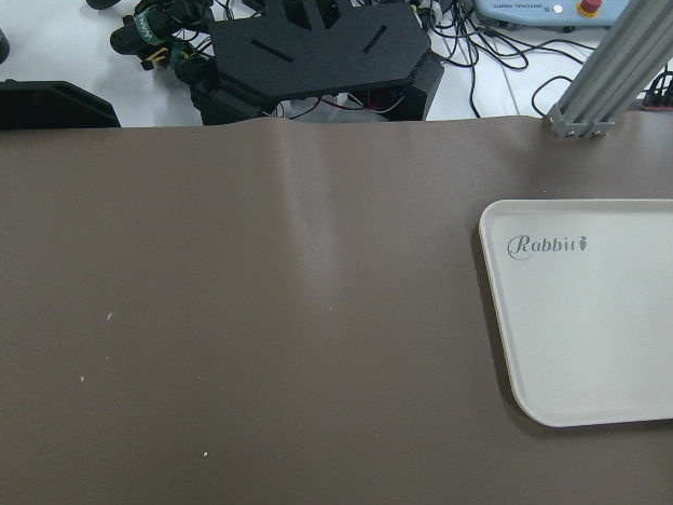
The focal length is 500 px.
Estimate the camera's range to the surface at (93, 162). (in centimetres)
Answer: Somewhere near 49.3cm.
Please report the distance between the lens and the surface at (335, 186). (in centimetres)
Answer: About 51.0cm.
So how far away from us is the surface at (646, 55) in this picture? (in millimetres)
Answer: Roughly 461mm.
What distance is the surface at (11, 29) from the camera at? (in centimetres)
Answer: Around 68.7cm.
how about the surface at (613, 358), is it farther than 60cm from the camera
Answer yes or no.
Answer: No
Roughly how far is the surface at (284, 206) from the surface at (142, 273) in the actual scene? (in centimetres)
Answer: Close to 14.4cm.
